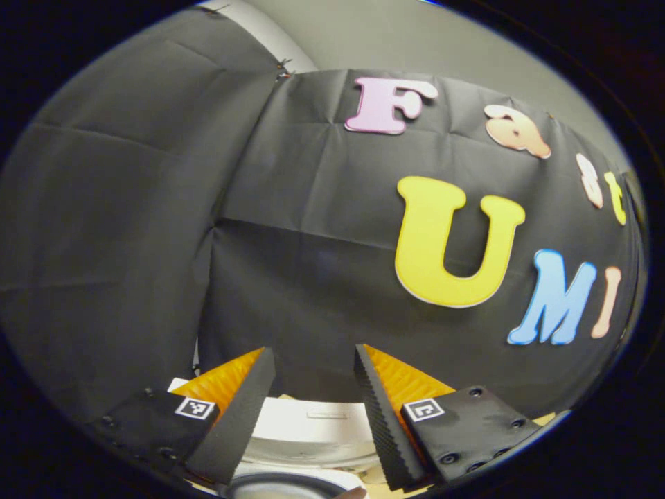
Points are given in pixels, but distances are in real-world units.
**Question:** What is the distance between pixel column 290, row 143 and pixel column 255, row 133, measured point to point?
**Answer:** 6.9 inches

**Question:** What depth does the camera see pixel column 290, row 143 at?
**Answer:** 26.9 inches

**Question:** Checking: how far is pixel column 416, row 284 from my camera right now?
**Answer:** 20.1 inches

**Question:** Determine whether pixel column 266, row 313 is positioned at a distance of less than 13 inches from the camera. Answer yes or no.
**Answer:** no

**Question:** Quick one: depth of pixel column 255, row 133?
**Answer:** 28.0 inches

